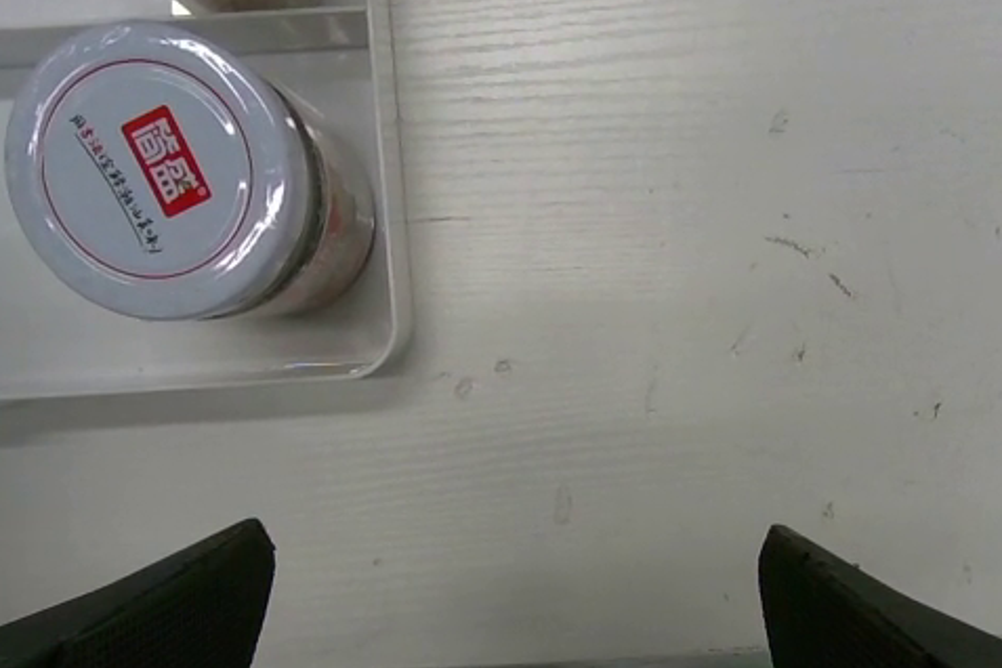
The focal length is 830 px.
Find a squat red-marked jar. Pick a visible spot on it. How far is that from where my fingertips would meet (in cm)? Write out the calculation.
Where the fingertips would meet: pixel (513, 545), depth ≈ 14.9 cm
Squat red-marked jar: pixel (177, 190), depth ≈ 17.1 cm
Ahead = object depth - fingertip depth = 17.1 - 14.9 = 2.2 cm
Right of the fingertips ≈ -7.2 cm
Down from the fingertips ≈ -7.2 cm
Distance = √(ahead² + right² + down²) = √(2.2² + (-7.2)² + (-7.2)²) = 10.4 cm
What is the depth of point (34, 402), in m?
0.277
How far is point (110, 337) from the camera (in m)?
0.270
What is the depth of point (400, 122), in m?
0.264
